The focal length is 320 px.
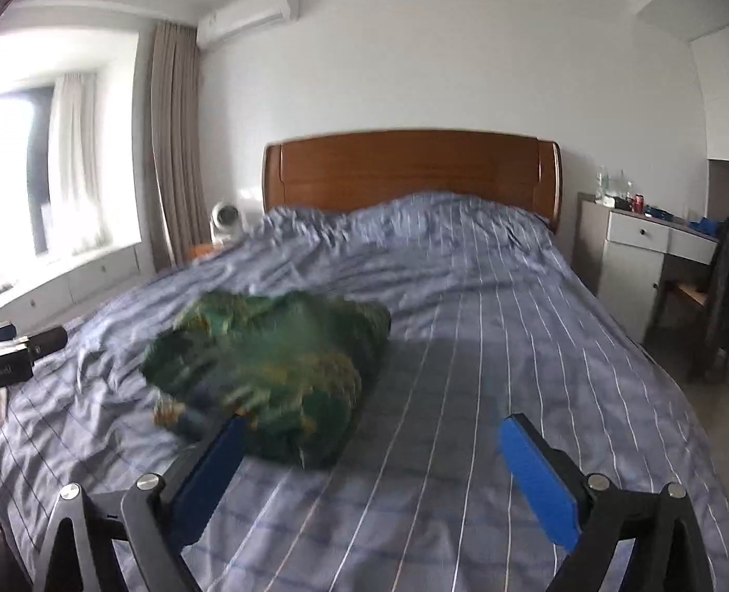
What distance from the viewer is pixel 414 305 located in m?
0.74

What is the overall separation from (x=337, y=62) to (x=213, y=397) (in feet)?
7.07

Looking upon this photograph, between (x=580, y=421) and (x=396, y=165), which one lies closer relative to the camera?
(x=580, y=421)

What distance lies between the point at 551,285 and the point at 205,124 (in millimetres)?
2589

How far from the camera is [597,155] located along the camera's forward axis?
1446mm

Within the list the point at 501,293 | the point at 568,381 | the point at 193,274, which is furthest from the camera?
the point at 193,274

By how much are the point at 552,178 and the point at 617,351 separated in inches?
55.32

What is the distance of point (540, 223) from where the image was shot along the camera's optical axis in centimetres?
127.8

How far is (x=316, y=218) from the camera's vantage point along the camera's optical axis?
5.439 ft

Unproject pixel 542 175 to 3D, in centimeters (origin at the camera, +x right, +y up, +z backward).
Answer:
(99.7, 70.3, -151.5)

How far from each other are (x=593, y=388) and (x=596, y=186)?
5.795 ft

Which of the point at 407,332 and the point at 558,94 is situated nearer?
the point at 407,332

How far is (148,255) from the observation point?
200.9 cm

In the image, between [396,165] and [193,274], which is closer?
[193,274]

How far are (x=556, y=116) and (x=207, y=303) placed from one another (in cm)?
203.6

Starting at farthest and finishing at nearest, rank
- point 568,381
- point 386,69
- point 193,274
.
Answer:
point 386,69 > point 193,274 > point 568,381

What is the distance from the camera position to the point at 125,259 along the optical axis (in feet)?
5.93

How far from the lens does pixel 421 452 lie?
0.32 meters

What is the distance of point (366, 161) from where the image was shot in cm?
173.0

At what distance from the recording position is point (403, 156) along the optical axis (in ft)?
5.49

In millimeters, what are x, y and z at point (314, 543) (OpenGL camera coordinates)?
(-46, -212, -213)

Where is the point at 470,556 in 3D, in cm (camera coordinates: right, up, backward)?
(8.8, -21.6, -19.0)

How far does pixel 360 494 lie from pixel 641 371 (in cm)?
52.5
